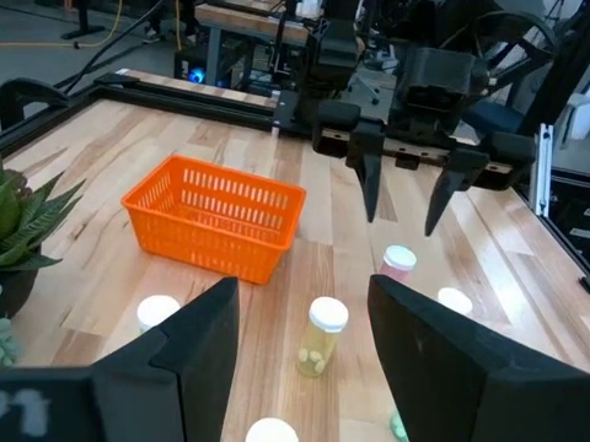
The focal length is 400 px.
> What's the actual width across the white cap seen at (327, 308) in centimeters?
2.7
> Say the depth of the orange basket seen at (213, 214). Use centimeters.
44.4
